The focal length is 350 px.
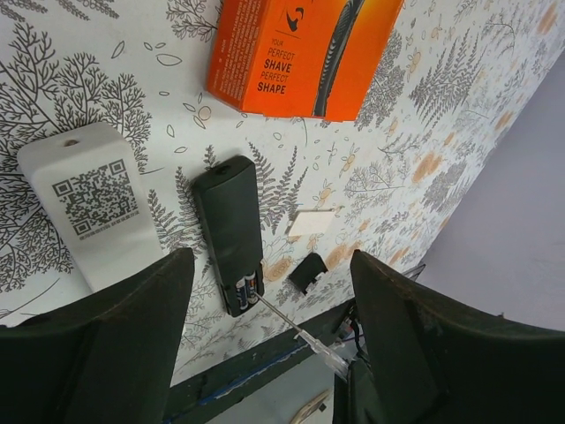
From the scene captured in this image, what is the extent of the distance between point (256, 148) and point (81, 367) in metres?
0.161

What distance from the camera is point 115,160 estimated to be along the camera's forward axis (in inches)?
4.99

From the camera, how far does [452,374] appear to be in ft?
0.210

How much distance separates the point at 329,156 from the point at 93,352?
0.230 m

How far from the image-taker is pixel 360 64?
0.194 metres

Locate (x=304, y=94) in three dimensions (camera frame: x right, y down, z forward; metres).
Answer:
(0.014, -0.061, 0.175)

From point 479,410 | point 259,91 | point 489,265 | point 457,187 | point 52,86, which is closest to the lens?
point 479,410

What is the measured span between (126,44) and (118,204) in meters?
0.060

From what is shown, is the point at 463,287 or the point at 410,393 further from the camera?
the point at 463,287

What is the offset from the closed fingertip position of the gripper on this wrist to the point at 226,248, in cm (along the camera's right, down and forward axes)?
(-3.0, 0.3, 7.1)

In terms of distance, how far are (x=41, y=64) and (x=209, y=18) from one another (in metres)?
0.067

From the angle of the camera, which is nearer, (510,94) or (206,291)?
(206,291)

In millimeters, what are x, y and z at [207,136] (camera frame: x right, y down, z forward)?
(-35, -40, 178)

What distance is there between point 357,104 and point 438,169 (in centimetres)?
34.0

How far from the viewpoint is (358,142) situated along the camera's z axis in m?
0.290

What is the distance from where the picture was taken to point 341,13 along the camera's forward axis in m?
0.164

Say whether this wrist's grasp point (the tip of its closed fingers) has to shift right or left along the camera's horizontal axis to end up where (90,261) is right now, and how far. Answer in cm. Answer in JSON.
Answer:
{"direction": "left", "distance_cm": 7.6}

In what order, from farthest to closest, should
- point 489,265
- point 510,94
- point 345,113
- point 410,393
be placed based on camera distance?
point 489,265 → point 510,94 → point 345,113 → point 410,393

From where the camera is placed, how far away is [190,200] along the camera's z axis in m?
0.194

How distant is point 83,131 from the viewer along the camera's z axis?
12.8 centimetres

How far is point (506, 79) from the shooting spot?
0.489 metres

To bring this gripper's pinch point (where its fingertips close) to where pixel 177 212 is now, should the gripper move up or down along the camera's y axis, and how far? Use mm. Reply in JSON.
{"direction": "up", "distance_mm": 20}

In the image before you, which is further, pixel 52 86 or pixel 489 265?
pixel 489 265

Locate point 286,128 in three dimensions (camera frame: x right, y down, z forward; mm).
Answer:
(7, -54, 217)

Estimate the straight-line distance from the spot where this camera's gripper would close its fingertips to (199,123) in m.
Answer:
0.075

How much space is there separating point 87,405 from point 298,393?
28.37 inches

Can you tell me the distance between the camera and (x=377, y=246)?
499 mm
